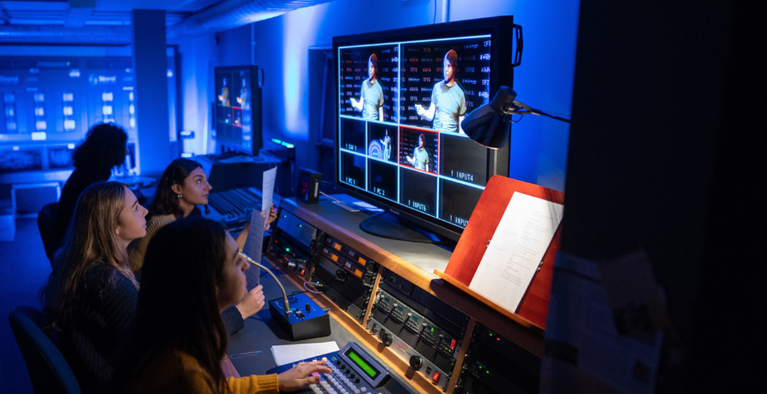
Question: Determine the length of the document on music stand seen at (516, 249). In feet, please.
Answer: 0.9 ft.

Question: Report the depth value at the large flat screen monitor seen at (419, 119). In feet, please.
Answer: 7.7 ft.

